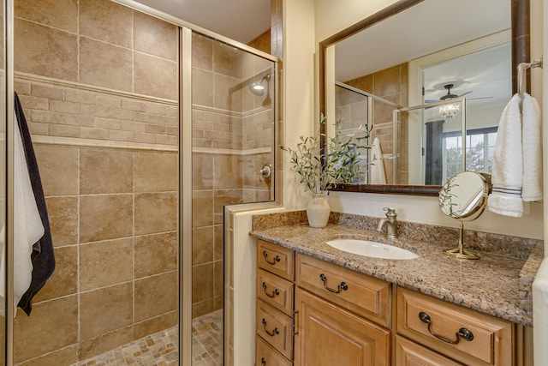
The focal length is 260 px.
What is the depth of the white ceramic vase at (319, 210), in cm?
152.9
